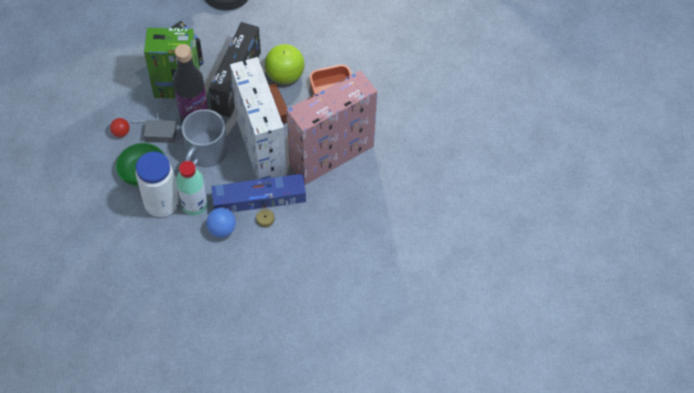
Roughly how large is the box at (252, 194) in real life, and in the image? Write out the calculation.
True size ≈ 18.0 cm
Edge pixels: (212, 200), (304, 188)
Apparent size = √((304 - 212)² + (200 - 188)²) = 93 px
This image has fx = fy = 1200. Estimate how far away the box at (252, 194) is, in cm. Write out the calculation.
Distance from the camera = focal length · true size / apparent size = 1200 · 18.0 / 93 = 232.3 cm
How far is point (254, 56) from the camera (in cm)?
251.7
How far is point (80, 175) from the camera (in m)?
2.41
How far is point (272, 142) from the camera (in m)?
2.27
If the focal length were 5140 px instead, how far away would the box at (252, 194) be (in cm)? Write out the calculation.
Distance from the camera = focal length · true size / apparent size = 5140 · 18.0 / 93 = 994.8 cm
